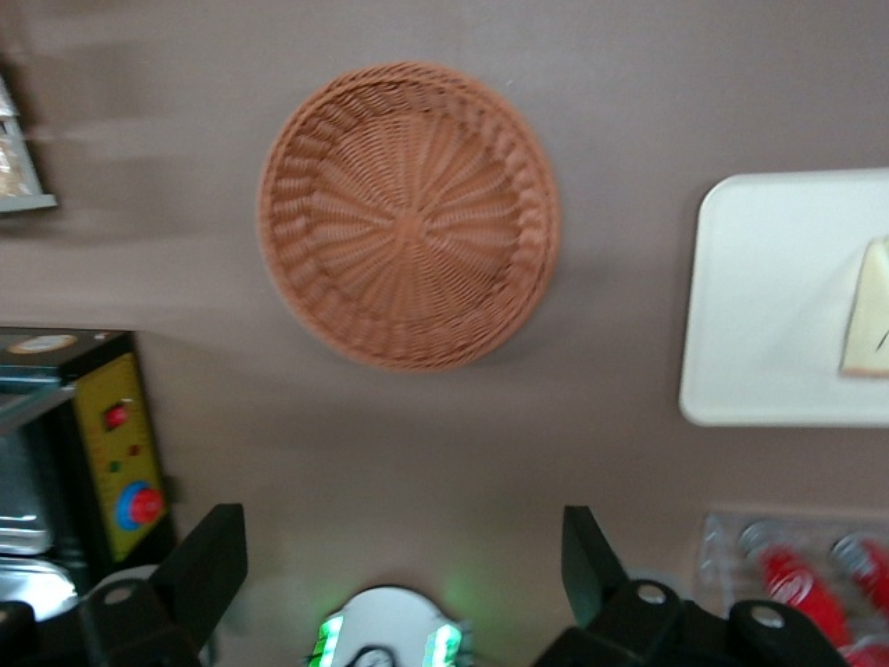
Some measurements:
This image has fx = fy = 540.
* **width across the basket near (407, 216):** 29.2 cm
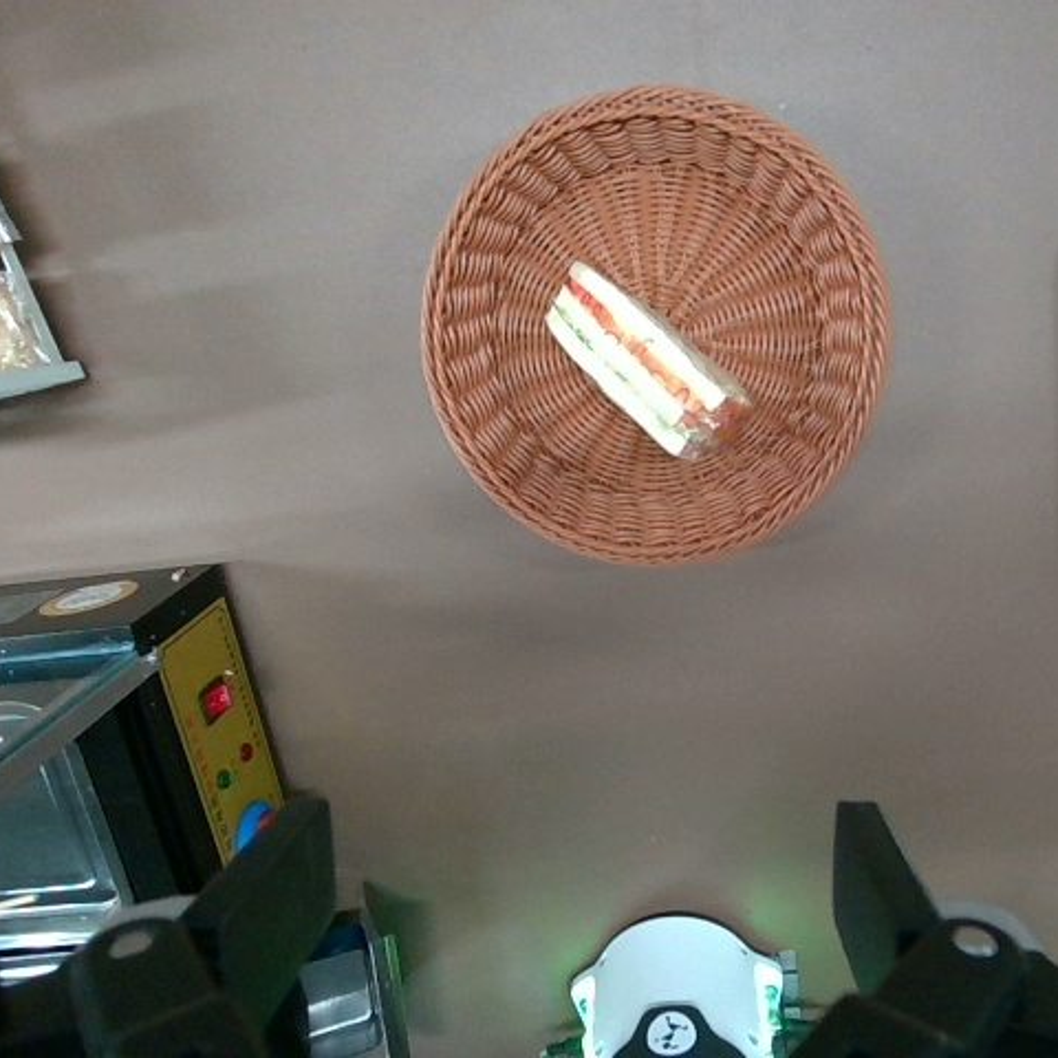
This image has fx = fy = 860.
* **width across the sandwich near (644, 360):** 5.4 cm
